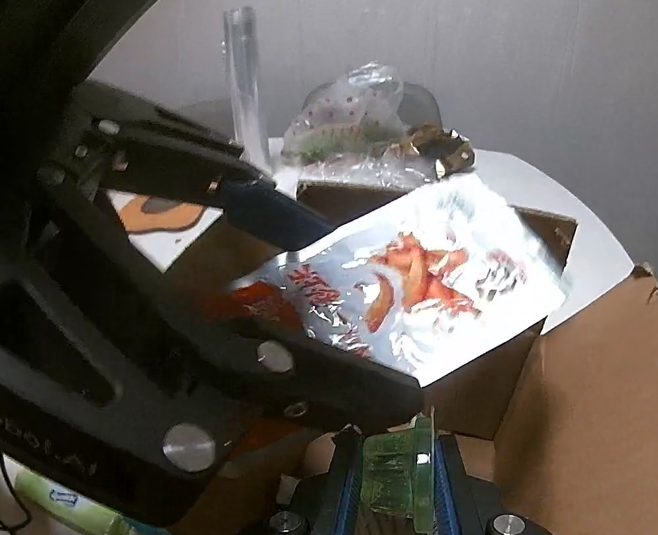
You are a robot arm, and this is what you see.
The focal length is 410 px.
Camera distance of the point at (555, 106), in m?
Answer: 0.999 m
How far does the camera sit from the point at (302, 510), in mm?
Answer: 78 mm
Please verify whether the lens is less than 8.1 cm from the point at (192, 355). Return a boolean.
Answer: true
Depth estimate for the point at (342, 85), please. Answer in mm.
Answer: 572 mm
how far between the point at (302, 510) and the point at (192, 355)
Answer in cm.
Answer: 4.4 cm
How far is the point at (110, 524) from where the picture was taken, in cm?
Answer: 21.7 cm
